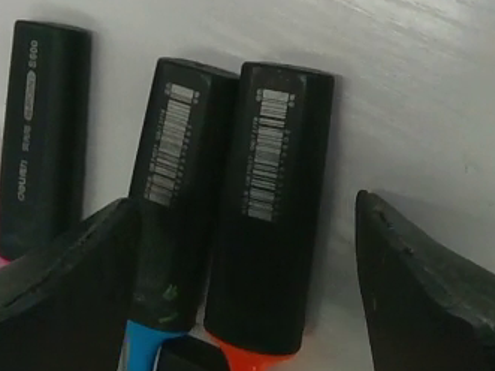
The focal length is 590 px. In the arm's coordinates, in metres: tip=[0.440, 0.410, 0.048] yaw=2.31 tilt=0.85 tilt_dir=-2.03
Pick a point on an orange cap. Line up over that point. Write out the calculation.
Orange cap: at (250, 365)
Spot straight below the gripper: (246, 207)
Error right in the image ≈ 0.000 m
Error up in the image ≈ -0.043 m
Image right, in the arm's axes = (cos(yaw), sin(yaw)) = (cos(2.31), sin(2.31)) = (-0.674, 0.739)
Image up, in the arm's axes = (-sin(yaw), cos(yaw)) = (-0.739, -0.674)
Move = error right * image right + error up * image up = 0.000 * (-0.674, 0.739) + (-0.043) * (-0.739, -0.674) = (0.032, 0.029) m
Goal = tip + move = (0.440, 0.410) + (0.032, 0.029) = (0.472, 0.439) m
Distance to move = sqrt(0.032^2 + 0.029^2) = 0.043 m
Lined up before the move (within 0.02 m)? 0.043 >= 0.02, so no
